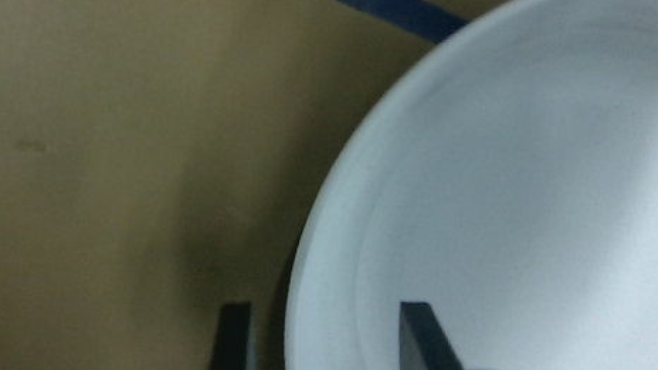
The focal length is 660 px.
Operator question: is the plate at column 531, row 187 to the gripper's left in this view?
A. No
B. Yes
A
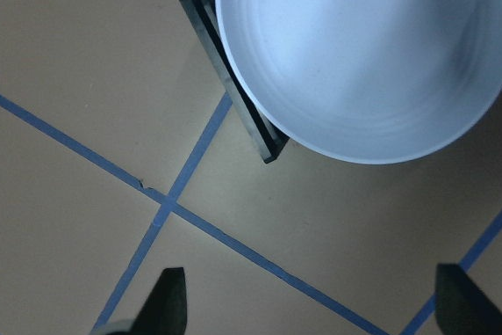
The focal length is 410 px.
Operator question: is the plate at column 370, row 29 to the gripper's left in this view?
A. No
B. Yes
A
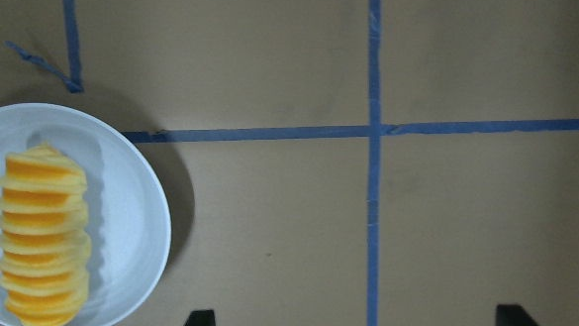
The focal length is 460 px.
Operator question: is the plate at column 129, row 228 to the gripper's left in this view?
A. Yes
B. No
A
